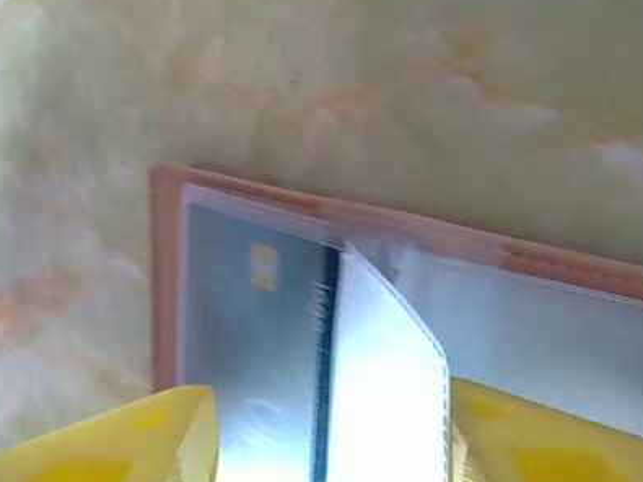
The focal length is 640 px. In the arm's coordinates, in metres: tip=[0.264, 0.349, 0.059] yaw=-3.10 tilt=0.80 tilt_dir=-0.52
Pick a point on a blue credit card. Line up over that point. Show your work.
Blue credit card: at (261, 282)
Where the gripper would land: (450, 341)
Error right in the image ≈ -0.050 m
Error up in the image ≈ 0.005 m
Image right, in the arm's axes = (cos(yaw), sin(yaw)) = (cos(-3.10), sin(-3.10)) = (-0.999, -0.042)
Image up, in the arm's axes = (-sin(yaw), cos(yaw)) = (0.042, -0.999)
Move = error right * image right + error up * image up = -0.050 * (-0.999, -0.042) + 0.005 * (0.042, -0.999) = (0.050, -0.003) m
Goal = tip + move = (0.264, 0.349) + (0.050, -0.003) = (0.314, 0.346) m
Length of the move = sqrt(0.050^2 + (-0.003)^2) = 0.050 m
Lined up before the move (within 0.02 m)? 0.050 >= 0.02, so no
